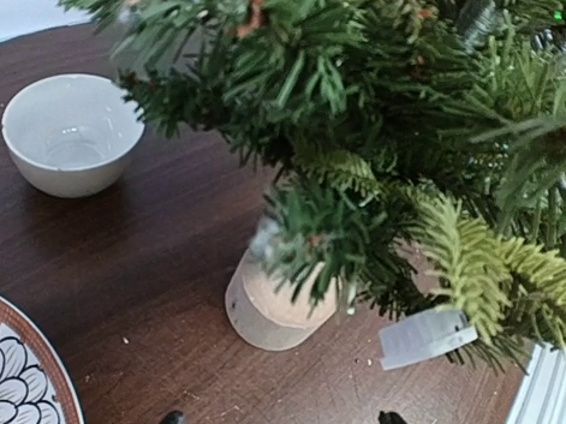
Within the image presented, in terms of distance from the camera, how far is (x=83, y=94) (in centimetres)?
31.6

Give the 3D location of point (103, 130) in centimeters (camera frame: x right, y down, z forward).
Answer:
(-15.6, -7.2, 32.5)

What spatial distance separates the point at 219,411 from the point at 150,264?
0.403 feet

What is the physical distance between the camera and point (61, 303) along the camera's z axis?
0.834 feet

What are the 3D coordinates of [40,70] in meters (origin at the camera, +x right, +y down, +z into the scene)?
(-0.277, -0.164, 0.388)

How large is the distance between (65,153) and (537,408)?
0.537 meters

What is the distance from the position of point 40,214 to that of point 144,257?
96mm

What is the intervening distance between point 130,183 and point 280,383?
0.694ft

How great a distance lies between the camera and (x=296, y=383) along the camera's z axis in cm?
28.4

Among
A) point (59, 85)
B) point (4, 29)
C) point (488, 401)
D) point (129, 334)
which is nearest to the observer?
point (129, 334)

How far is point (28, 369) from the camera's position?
0.200 meters

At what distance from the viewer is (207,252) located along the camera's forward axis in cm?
32.8

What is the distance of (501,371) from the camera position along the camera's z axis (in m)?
0.360

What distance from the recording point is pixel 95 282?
274 mm

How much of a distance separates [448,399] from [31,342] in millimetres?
336

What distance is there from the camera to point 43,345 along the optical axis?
0.200m

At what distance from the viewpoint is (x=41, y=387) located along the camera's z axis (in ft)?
0.644

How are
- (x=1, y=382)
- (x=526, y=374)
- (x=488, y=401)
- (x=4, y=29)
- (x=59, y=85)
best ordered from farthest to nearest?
(x=4, y=29) > (x=526, y=374) > (x=488, y=401) > (x=59, y=85) > (x=1, y=382)

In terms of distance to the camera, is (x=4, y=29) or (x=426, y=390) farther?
(x=4, y=29)

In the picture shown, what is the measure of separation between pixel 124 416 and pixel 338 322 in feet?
0.613

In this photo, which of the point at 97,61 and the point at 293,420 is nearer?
the point at 293,420

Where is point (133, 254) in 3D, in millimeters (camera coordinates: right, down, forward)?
(-117, 32, 301)
